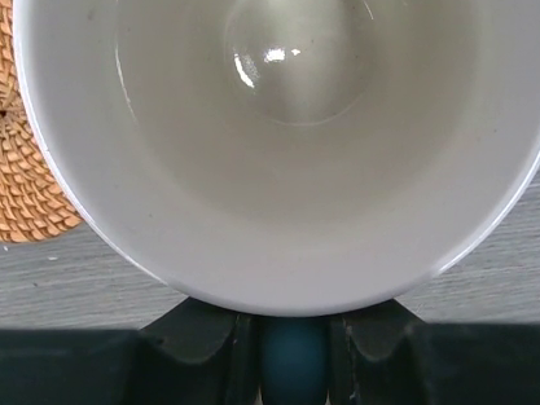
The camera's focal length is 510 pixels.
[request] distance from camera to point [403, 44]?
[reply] 12.3 centimeters
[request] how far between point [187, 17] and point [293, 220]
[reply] 6.2 centimeters
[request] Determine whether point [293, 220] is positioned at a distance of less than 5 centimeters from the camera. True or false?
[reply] false
